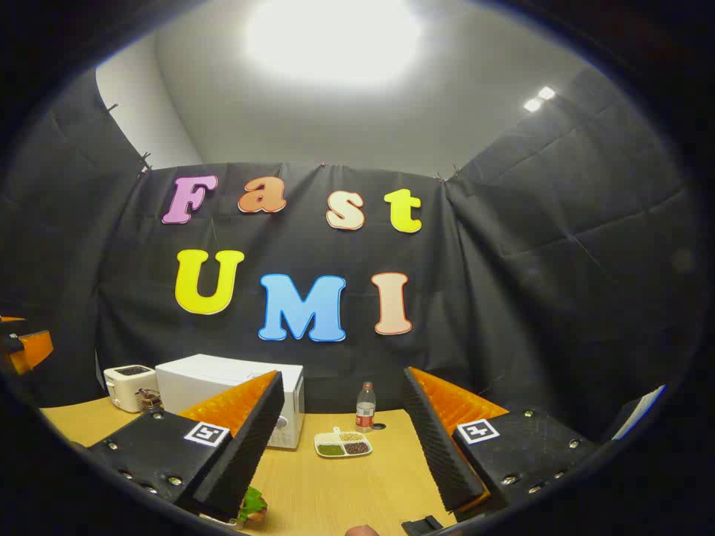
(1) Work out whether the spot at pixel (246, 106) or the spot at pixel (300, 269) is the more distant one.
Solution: The spot at pixel (246, 106)
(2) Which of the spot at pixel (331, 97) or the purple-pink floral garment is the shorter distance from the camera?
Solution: I don't see the purple-pink floral garment anywhere in the frame.
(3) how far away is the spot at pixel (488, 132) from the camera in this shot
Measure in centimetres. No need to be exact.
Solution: Roughly 175 centimeters
